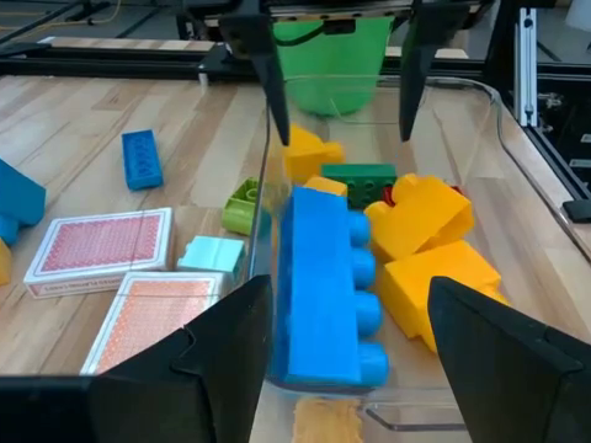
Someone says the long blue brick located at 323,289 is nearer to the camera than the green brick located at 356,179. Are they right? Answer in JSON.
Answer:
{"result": "yes"}
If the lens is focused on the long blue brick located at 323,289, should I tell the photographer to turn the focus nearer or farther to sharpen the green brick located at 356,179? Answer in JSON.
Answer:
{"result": "farther"}
